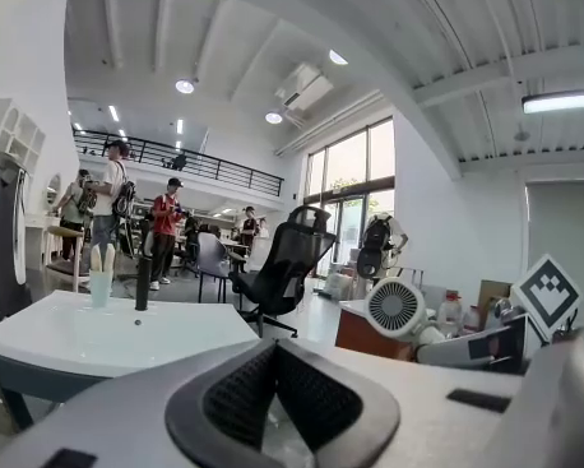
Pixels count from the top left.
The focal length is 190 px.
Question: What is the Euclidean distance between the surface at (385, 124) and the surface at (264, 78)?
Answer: 365 cm

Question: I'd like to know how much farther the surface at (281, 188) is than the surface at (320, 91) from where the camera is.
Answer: 294 cm

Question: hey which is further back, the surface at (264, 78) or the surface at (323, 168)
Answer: the surface at (323, 168)

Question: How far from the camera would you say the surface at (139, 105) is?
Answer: 430 cm

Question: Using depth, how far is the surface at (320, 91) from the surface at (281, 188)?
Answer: 389 cm

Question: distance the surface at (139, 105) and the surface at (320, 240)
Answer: 701 cm

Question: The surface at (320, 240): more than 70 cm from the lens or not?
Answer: yep

